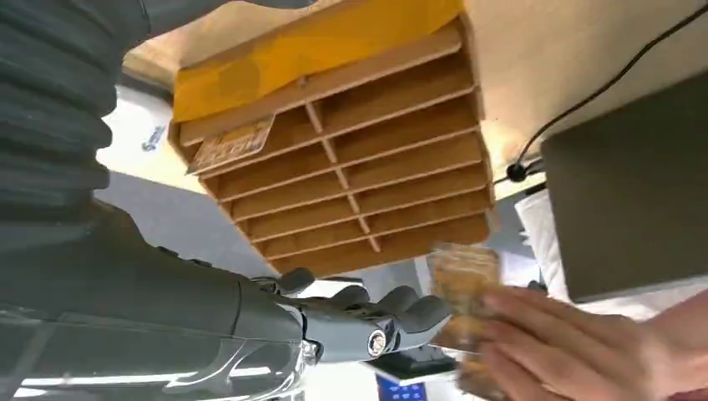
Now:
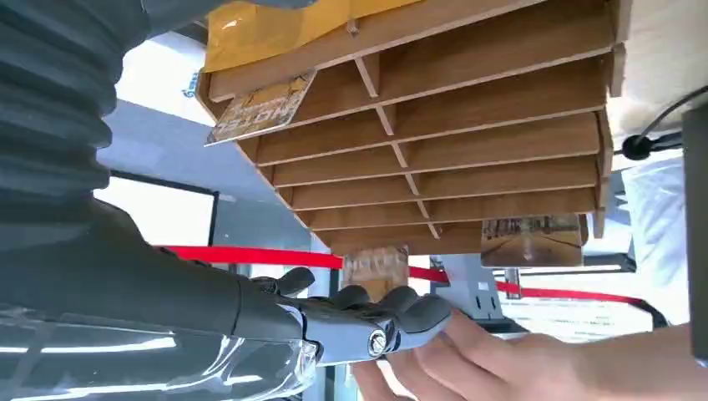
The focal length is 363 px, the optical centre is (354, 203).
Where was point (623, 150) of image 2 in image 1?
[507, 176]
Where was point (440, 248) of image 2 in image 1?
[380, 260]
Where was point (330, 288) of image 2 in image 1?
hidden
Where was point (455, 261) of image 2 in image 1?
hidden
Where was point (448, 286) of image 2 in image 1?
hidden
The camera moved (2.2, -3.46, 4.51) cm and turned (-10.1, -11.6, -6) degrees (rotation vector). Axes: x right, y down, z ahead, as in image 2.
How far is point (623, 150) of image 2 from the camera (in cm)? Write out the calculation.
Match in image 1: (507, 176)
Lens distortion: small
Corrected for the turn = (507, 176) rotated by (10.1, 11.6, 6) degrees = (615, 126)
Parallax in y = 126 − 150 = -24 px
Pixels from centre = 126 − 203 = -77 px
Depth = (focal length × move down − pixels from centre × move ahead) ÷ parallax = (363 × (-3.46) − (-77) × 4.51) ÷ (-24) = (-1255.98 − (-347.27)) ÷ (-24) = -908.71 ÷ (-24) = 37.9 cm
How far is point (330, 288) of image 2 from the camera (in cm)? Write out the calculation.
Match in image 1: hidden, so can't triangulate
Depth by eye ≈ 403.3 cm
